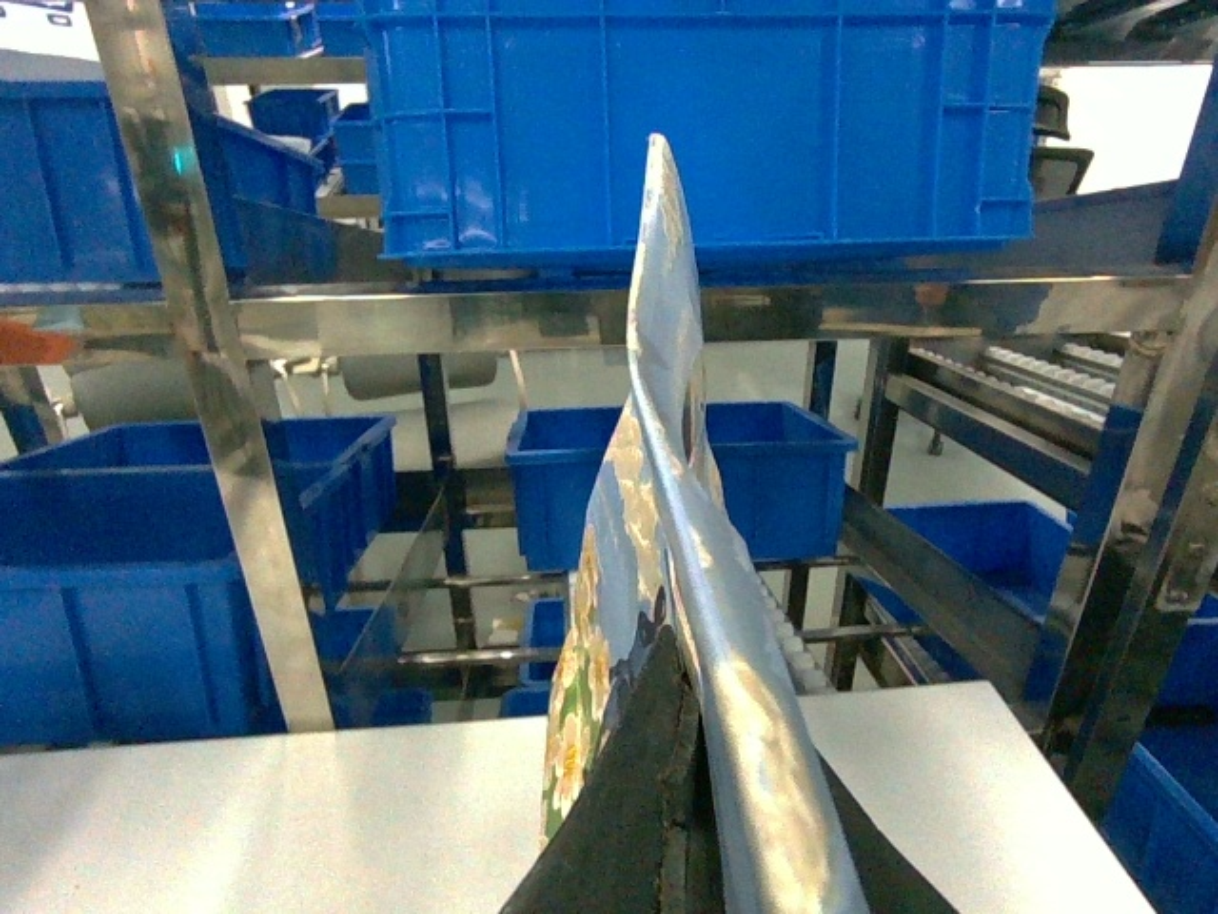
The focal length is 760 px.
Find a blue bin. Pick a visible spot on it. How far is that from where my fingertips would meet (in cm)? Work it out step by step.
Where the fingertips would meet: pixel (694, 646), depth ≈ 10.1 cm
Blue bin: pixel (851, 128), depth ≈ 45.7 cm
Forward = object depth − fingertip depth = 45.7 − 10.1 = 35.6 cm
Right of the fingertips ≈ 12.6 cm
Down from the fingertips ≈ -23.2 cm
Total distance = √(forward² + right² + down²) = √(35.6² + 12.6² + (-23.2)²) = 44.3 cm
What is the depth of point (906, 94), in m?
0.46
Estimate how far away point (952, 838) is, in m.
0.52
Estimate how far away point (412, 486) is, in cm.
127.2
